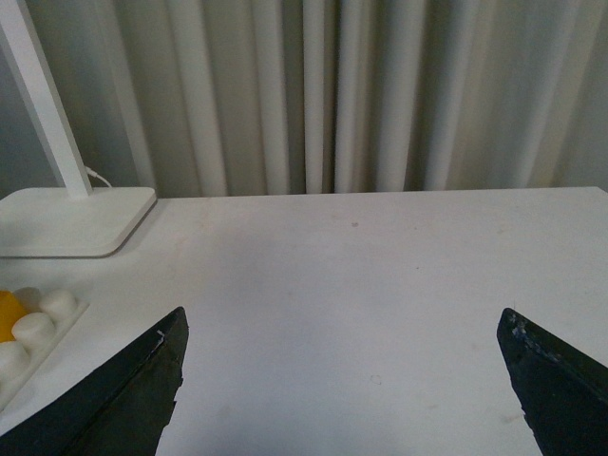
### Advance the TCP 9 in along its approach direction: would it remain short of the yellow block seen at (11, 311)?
no

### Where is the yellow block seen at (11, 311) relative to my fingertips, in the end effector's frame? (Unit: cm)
left by 24.6 cm; down by 13.8 cm; forward by 15.4 cm

